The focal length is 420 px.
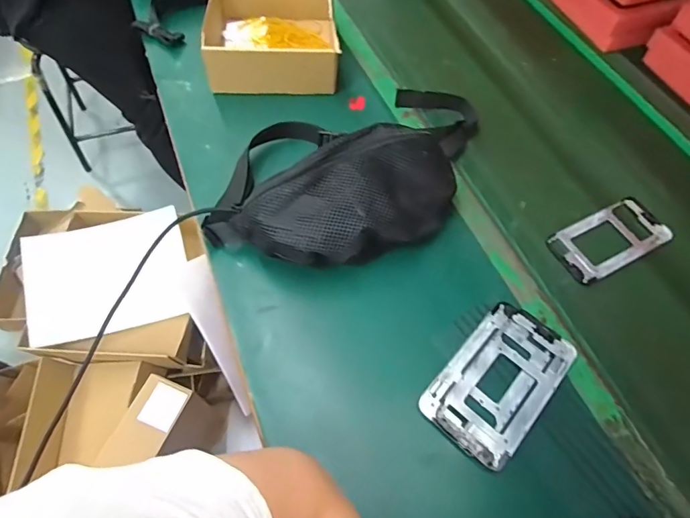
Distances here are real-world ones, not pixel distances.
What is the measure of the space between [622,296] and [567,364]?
4.93 inches

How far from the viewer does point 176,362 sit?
955mm

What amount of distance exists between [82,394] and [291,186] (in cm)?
83.7

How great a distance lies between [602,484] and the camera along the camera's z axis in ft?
1.276

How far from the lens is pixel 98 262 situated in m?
1.030

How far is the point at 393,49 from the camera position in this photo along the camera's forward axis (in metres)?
0.704

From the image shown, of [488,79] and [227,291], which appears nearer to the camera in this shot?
[227,291]

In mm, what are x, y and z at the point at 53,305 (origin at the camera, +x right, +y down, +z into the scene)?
(-682, 109, 988)

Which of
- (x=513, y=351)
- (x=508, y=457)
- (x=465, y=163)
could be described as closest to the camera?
(x=508, y=457)

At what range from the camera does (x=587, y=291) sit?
50.2 centimetres

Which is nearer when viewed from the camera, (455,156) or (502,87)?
(455,156)

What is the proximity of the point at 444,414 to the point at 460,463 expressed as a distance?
0.147 ft

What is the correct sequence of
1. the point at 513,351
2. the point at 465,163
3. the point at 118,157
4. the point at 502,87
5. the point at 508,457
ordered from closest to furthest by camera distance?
the point at 508,457 < the point at 513,351 < the point at 465,163 < the point at 502,87 < the point at 118,157

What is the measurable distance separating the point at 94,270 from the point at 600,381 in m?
1.064

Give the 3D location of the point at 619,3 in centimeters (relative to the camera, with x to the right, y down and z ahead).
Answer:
(42.9, -39.7, 65.8)

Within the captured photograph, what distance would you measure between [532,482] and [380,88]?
0.536 m

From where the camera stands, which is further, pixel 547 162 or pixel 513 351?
pixel 547 162

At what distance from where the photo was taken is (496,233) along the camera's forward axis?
53.3 cm

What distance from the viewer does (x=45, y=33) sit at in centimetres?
111.1

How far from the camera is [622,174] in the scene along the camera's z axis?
596mm

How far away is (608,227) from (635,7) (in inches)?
14.78

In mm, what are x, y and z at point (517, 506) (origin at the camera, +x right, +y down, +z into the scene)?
(153, 218, 373)

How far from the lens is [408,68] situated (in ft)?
2.256
